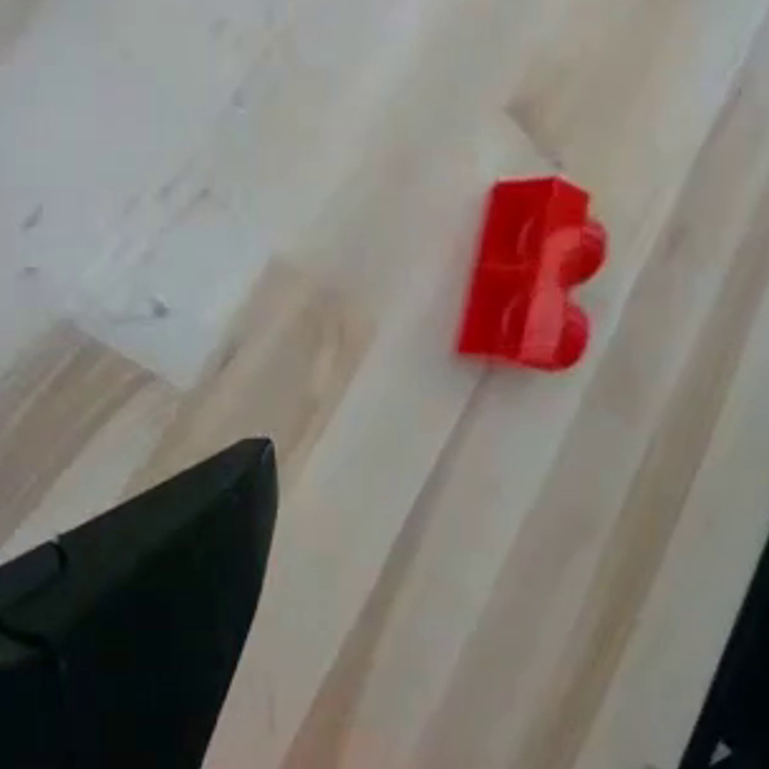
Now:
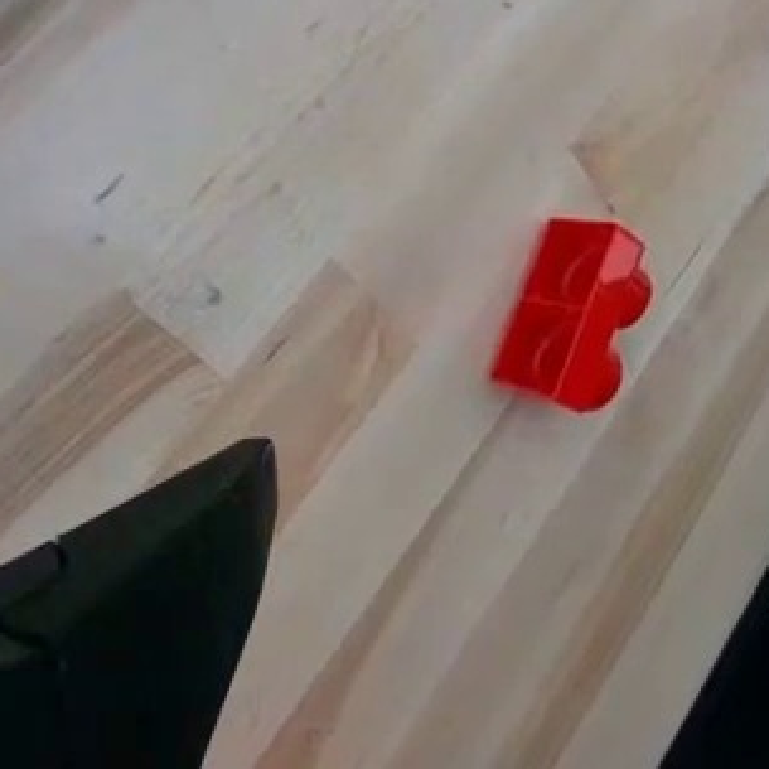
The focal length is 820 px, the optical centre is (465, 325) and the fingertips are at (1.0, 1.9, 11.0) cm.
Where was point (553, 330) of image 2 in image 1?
[515, 294]
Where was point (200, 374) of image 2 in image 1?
[157, 389]
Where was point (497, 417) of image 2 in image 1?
[472, 389]
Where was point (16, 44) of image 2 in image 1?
out of view
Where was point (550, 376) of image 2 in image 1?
[517, 340]
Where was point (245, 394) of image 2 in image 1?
[207, 403]
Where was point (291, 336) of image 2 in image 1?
[245, 339]
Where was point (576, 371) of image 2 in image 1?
[541, 332]
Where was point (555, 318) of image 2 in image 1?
[515, 282]
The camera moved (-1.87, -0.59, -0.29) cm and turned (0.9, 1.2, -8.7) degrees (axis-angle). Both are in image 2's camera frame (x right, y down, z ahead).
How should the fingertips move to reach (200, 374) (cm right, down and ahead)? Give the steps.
Same point in image 1: (157, 389)
Lens distortion: small
Without the rotation = (157, 389) rotated by (-0.9, -1.2, 8.7) degrees = (130, 353)
Parallax in x = 130 - 200 = -70 px
Pixels from centre = 130 - 465 = -335 px
Depth = (focal length * move right - pixels from centre * move ahead) / parallax = (820 * (-1.87) - (-335) * (-0.29)) / (-70) = (-1533.4 - 97.15) / (-70) = -1630.55 / (-70) = 23.3 cm
Right of the camera = (x - centre x) * depth / focal length = (200 - 465) * 23.3 / 820 = -7.5 cm
Down from the camera = (y - centre y) * depth / focal length = (374 - 325) * 23.3 / 820 = 1.4 cm
Offset = (right, down, depth) - fingertips = (-7.5, 1.4, 23.3) - (1.0, 1.9, 11.0) = (-8.5, -0.5, 12.3) cm
Would closing now pinch that exact spot? no
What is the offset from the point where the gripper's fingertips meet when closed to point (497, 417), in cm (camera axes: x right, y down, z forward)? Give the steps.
Same point in image 1: (472, 389)
Lens distortion: small
Without the rotation = (472, 389) rotated by (-0.9, -1.2, 8.7) degrees = (444, 401)
Parallax in x = 444 - 497 = -53 px
Pixels from centre = 444 - 465 = -21 px
Depth = (focal length * move right - pixels from centre * move ahead) / parallax = (820 * (-1.87) - (-21) * (-0.29)) / (-53) = (-1533.4 - 6.09) / (-53) = -1539.49 / (-53) = 29.0 cm
Right of the camera = (x - centre x) * depth / focal length = (497 - 465) * 29.0 / 820 = 1.1 cm
Down from the camera = (y - centre y) * depth / focal length = (417 - 325) * 29.0 / 820 = 3.3 cm
Offset = (right, down, depth) - fingertips = (1.1, 3.3, 29.0) - (1.0, 1.9, 11.0) = (0.1, 1.4, 18.0) cm
Would closing now pinch that exact spot? no
